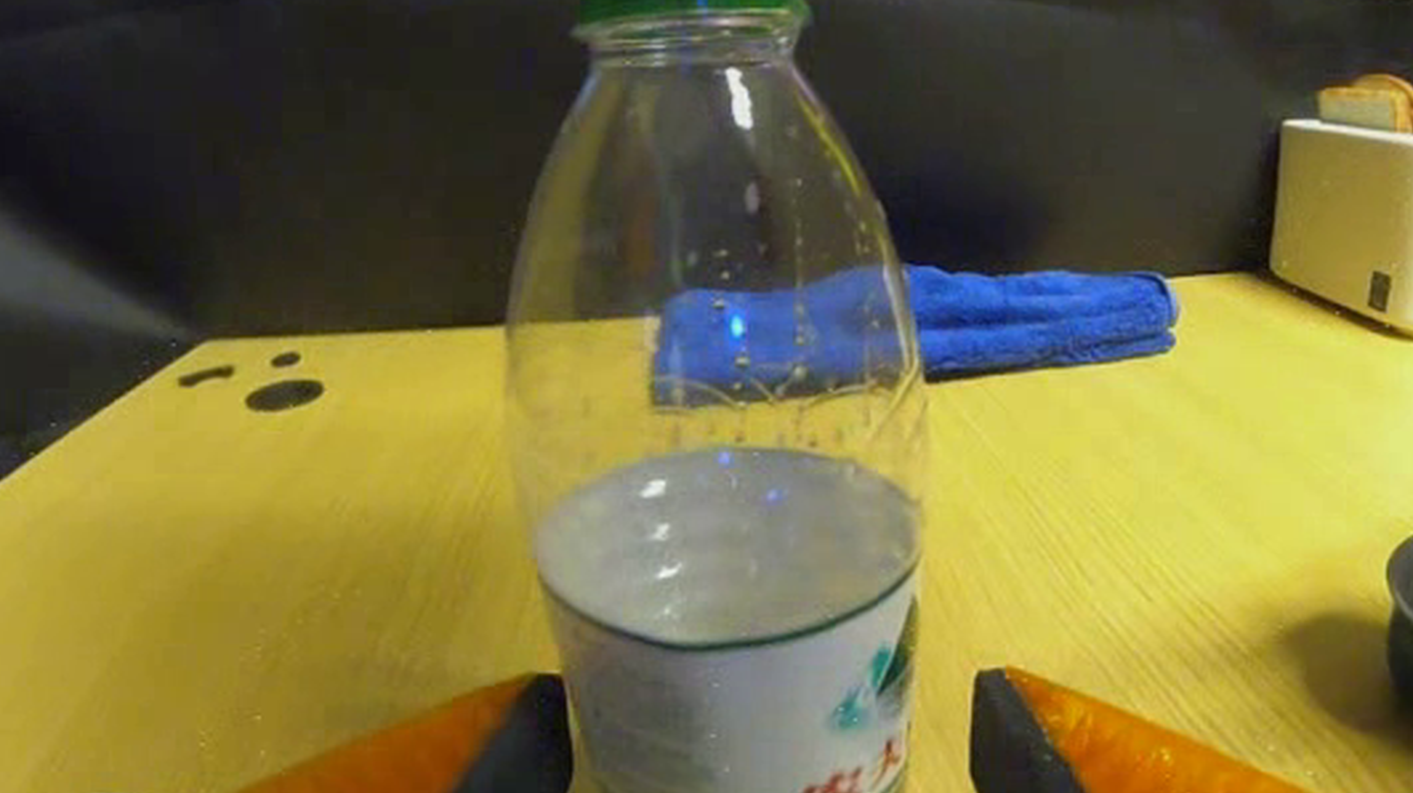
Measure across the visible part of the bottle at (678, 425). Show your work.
True span: about 5.4 cm
Edges: (512, 430), (924, 419)
Span in pixels = sqrt((924 - 512)^2 + (430 - 419)^2) = 412 px
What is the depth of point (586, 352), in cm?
9.9
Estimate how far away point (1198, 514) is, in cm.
31.1
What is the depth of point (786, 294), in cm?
10.0
